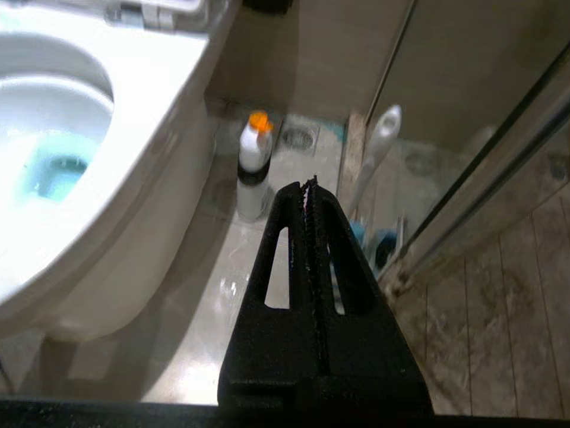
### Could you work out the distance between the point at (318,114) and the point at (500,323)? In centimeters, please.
62.8 cm

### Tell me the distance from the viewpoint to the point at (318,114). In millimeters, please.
1008 mm

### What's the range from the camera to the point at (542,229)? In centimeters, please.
90.0 cm

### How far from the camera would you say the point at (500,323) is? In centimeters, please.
75.8 cm

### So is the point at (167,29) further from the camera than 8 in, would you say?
yep

